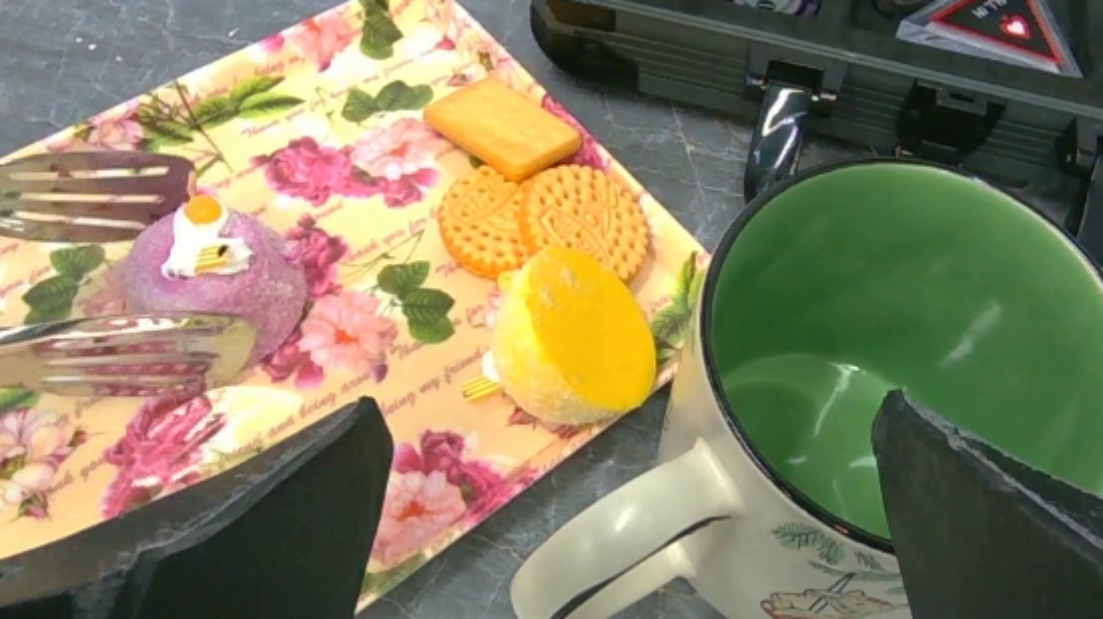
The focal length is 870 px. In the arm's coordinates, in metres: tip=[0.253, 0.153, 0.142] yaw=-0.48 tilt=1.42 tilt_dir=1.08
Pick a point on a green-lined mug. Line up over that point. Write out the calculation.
Green-lined mug: pixel (895, 279)
Spot straight below the gripper: (617, 498)
Offset right in the picture ≈ 0.080 m
Offset up in the picture ≈ 0.076 m
Picture right, in the arm's axes = (cos(yaw), sin(yaw)) = (cos(-0.48), sin(-0.48)) = (0.887, -0.462)
Picture up, in the arm's axes = (-sin(yaw), cos(yaw)) = (0.462, 0.887)
Move = offset right × picture right + offset up × picture up = 0.080 × (0.887, -0.462) + 0.076 × (0.462, 0.887) = (0.106, 0.030) m
Target = tip + move = (0.253, 0.153) + (0.106, 0.030) = (0.359, 0.183) m
Length of the move = √(0.106² + 0.030²) = 0.110 m
Lined up before the move (within 0.02 m)? 0.110 ≥ 0.02, so no
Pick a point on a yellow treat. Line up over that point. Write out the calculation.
Yellow treat: pixel (576, 347)
Spot straight below the gripper: (617, 498)
Offset right in the picture ≈ -0.010 m
Offset up in the picture ≈ 0.062 m
Picture right, in the arm's axes = (cos(yaw), sin(yaw)) = (cos(-0.48), sin(-0.48)) = (0.887, -0.462)
Picture up, in the arm's axes = (-sin(yaw), cos(yaw)) = (0.462, 0.887)
Move = offset right × picture right + offset up × picture up = -0.010 × (0.887, -0.462) + 0.062 × (0.462, 0.887) = (0.020, 0.060) m
Target = tip + move = (0.253, 0.153) + (0.020, 0.060) = (0.273, 0.213) m
Length of the move = √(0.020² + 0.060²) = 0.063 m
Lined up before the move (within 0.02 m)? 0.063 ≥ 0.02, so no
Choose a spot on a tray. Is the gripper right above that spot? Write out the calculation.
Tray: pixel (3, 467)
Spot straight below the gripper: (617, 498)
Offset right in the picture ≈ -0.185 m
Offset up in the picture ≈ 0.033 m
Picture right, in the arm's axes = (cos(yaw), sin(yaw)) = (cos(-0.48), sin(-0.48)) = (0.887, -0.462)
Picture up, in the arm's axes = (-sin(yaw), cos(yaw)) = (0.462, 0.887)
Move = offset right × picture right + offset up × picture up = -0.185 × (0.887, -0.462) + 0.033 × (0.462, 0.887) = (-0.149, 0.115) m
Target = tip + move = (0.253, 0.153) + (-0.149, 0.115) = (0.104, 0.268) m
Length of the move = √((-0.149)² + 0.115²) = 0.188 m
Lined up (within 0.02 m)? 0.188 ≥ 0.02, so no
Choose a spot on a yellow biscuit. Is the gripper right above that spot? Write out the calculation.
Yellow biscuit: pixel (582, 213)
Spot straight below the gripper: (617, 498)
Offset right in the picture ≈ -0.011 m
Offset up in the picture ≈ 0.124 m
Picture right, in the arm's axes = (cos(yaw), sin(yaw)) = (cos(-0.48), sin(-0.48)) = (0.887, -0.462)
Picture up, in the arm's axes = (-sin(yaw), cos(yaw)) = (0.462, 0.887)
Move = offset right × picture right + offset up × picture up = -0.011 × (0.887, -0.462) + 0.124 × (0.462, 0.887) = (0.048, 0.115) m
Target = tip + move = (0.253, 0.153) + (0.048, 0.115) = (0.301, 0.268) m
Length of the move = √(0.048² + 0.115²) = 0.125 m
Lined up (within 0.02 m)? 0.125 ≥ 0.02, so no
